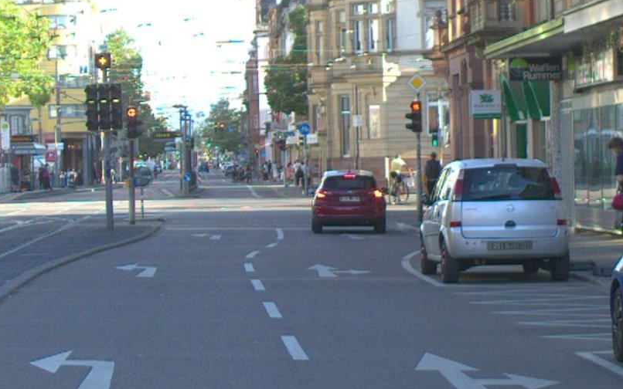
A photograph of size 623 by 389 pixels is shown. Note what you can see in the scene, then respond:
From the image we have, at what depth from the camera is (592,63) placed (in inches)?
2044

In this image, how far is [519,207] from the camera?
1368 inches

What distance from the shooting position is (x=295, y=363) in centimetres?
2169

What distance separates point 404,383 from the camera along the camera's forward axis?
1999 cm

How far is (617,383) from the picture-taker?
20.1 meters

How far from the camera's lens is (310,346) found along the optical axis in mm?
23776

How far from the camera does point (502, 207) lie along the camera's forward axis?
34.7 m

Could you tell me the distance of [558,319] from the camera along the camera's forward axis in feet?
92.5

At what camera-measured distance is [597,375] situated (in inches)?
821
